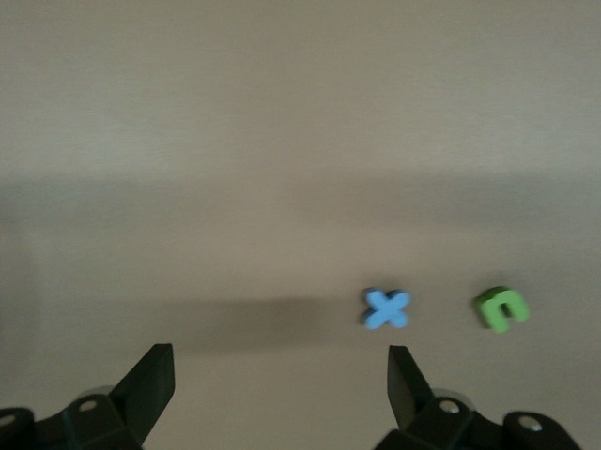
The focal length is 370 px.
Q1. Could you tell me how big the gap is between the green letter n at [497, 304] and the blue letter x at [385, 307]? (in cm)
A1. 4

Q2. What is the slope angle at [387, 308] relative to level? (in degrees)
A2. 3

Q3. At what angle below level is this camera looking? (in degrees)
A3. 81

